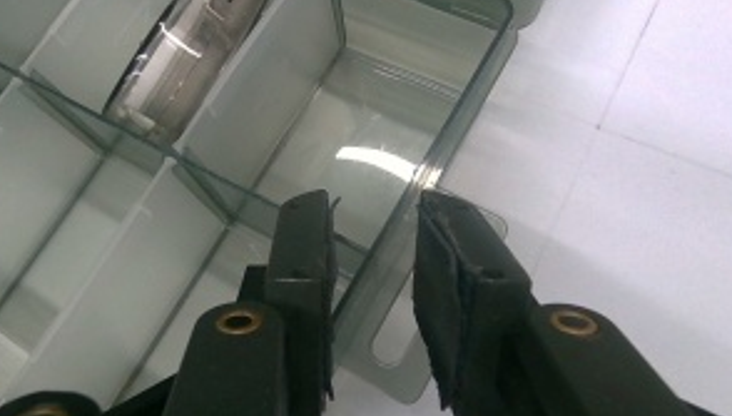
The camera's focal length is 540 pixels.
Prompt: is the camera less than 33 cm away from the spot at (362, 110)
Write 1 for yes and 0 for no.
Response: 1

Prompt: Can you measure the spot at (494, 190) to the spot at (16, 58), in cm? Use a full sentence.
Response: The distance of the spot at (494, 190) from the spot at (16, 58) is about 15.7 cm.

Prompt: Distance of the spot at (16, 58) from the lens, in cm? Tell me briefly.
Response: The depth of the spot at (16, 58) is 17.1 cm.

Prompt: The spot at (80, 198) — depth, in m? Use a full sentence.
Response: Looking through the camera, the spot at (80, 198) is about 0.155 m away.

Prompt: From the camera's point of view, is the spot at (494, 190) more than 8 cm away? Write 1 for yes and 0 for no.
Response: 1

